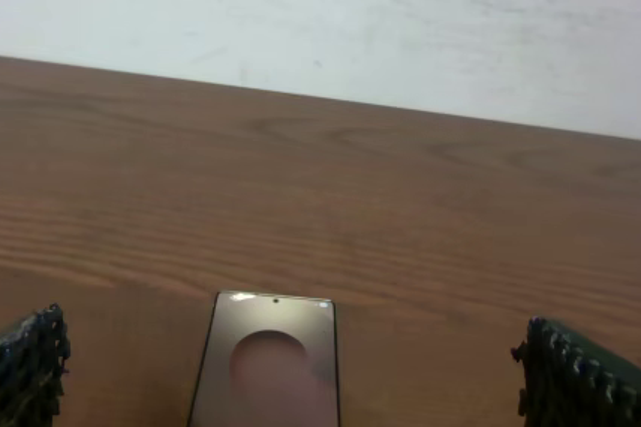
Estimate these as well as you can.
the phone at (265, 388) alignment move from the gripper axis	left 0.02 meters, down 0.15 meters
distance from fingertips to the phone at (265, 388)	0.20 meters
